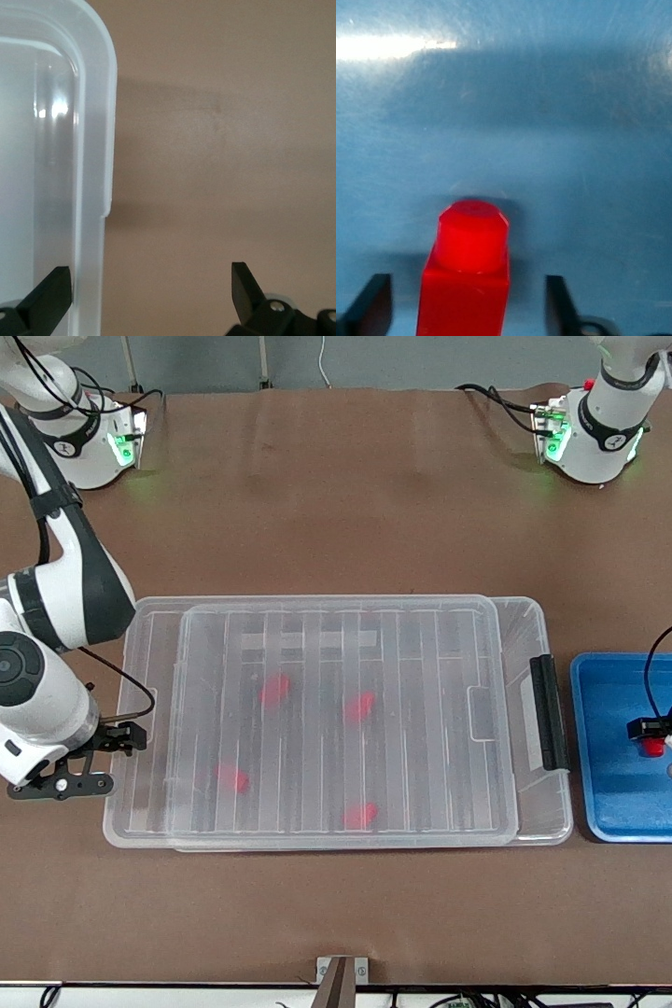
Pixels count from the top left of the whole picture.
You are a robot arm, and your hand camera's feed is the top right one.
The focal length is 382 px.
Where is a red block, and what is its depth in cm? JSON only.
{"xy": [464, 295], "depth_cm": 13.3}
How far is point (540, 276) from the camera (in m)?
0.17
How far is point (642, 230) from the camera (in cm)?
15.9
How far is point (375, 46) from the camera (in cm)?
14.3
